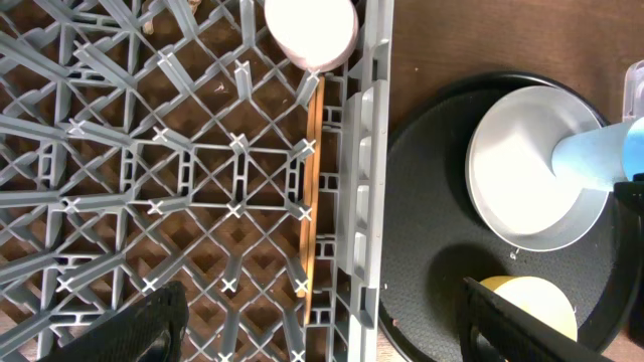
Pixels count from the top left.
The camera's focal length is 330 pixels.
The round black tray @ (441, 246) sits thirty-seven centimetres from the camera.
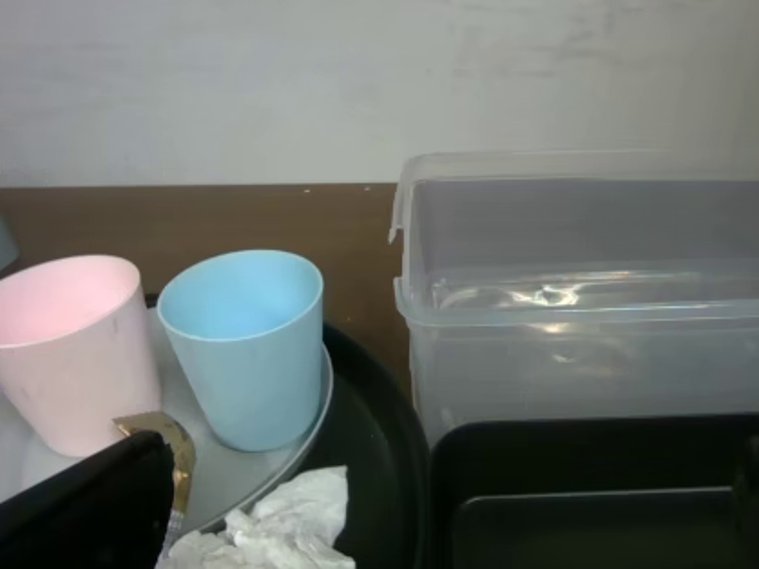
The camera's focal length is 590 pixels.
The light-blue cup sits thirty-two centimetres from the camera.
